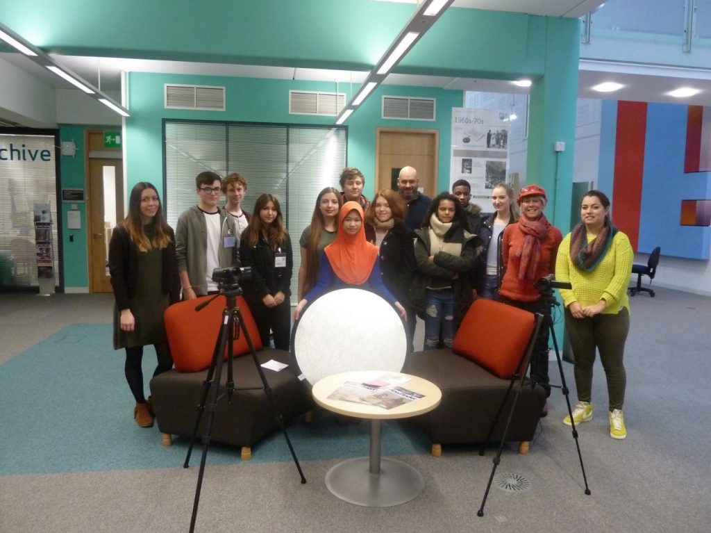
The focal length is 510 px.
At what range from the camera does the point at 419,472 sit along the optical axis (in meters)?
2.65

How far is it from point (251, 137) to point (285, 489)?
5085mm

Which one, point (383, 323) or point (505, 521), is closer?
point (505, 521)

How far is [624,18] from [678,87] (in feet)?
4.54

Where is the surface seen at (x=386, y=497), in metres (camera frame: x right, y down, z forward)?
(0.14, 1.08, 2.40)

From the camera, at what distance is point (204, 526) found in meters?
2.18

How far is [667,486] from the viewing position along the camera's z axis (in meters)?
2.55

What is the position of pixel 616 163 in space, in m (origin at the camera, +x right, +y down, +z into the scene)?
(4.91, -1.94, 9.68)

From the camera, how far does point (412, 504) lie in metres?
2.37

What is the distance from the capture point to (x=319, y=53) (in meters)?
4.15

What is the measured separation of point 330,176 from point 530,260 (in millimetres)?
4121

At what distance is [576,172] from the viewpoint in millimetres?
10742

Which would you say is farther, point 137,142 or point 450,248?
point 137,142

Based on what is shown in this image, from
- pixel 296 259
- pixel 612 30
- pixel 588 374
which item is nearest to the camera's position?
pixel 588 374

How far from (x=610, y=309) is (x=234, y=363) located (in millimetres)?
2238

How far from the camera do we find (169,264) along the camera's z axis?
306 cm

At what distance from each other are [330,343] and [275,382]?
384mm

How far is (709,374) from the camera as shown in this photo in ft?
14.3

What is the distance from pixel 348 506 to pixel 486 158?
4694mm

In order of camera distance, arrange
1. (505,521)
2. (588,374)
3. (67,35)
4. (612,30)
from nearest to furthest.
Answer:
(505,521), (588,374), (67,35), (612,30)

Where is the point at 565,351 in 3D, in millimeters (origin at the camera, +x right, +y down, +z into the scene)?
(1890, 768, 4621)

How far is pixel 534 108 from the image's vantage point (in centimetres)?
468

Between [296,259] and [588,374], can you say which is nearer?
[588,374]
